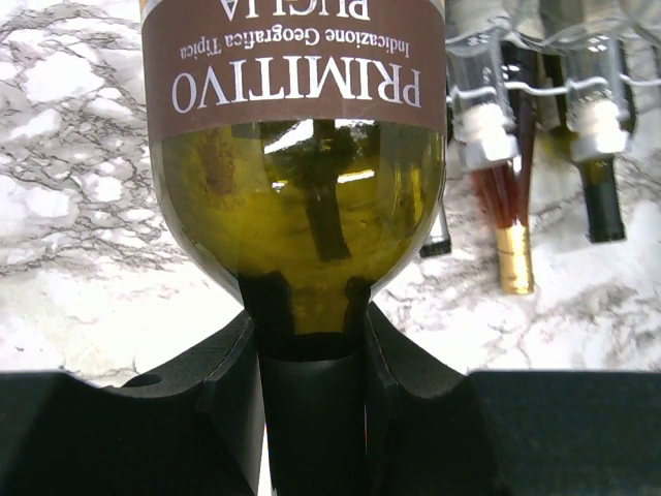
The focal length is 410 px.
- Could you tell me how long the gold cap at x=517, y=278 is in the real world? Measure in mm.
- 63 millimetres, roughly.
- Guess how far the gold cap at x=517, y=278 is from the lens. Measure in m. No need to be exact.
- I'd say 0.37 metres.
